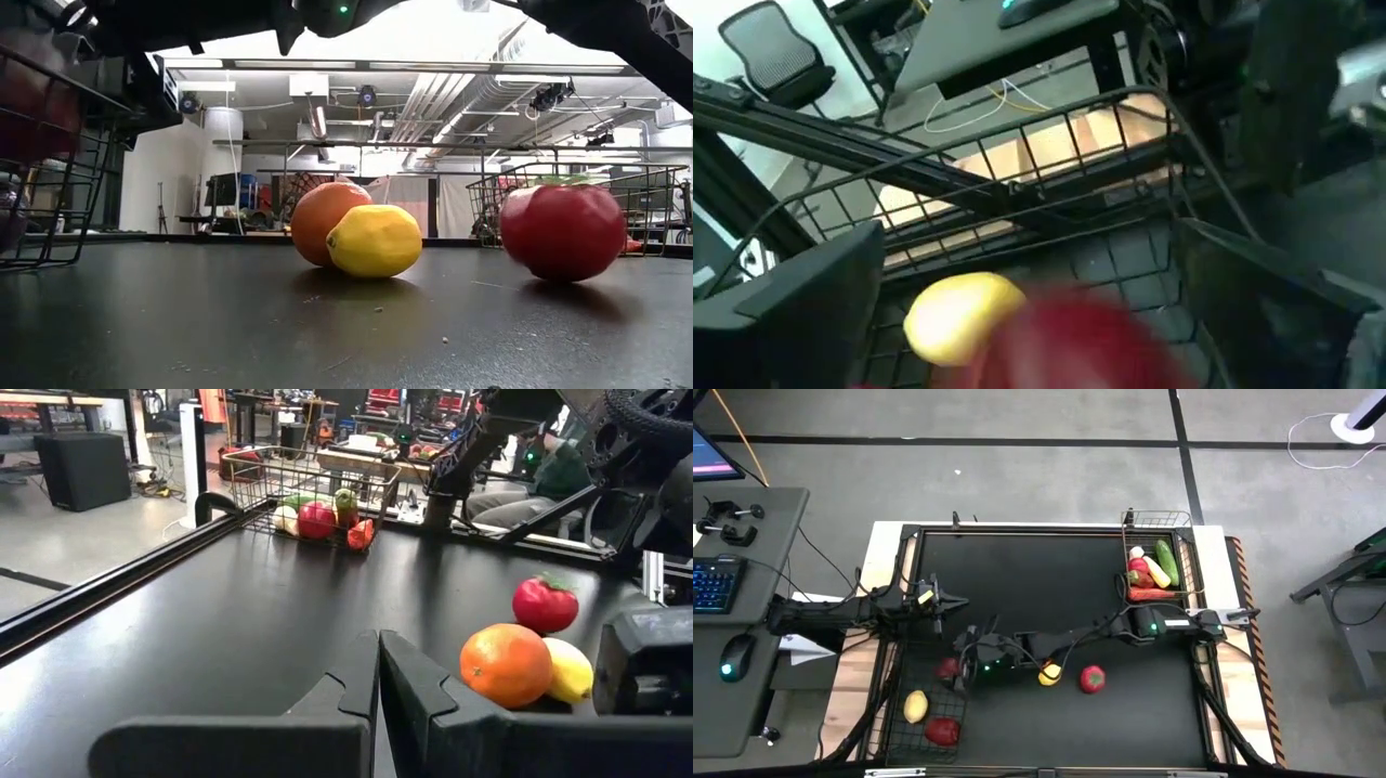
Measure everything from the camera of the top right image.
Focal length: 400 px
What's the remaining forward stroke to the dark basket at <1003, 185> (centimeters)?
It's 17.4 centimeters.
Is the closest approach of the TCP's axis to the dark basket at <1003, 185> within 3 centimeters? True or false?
False
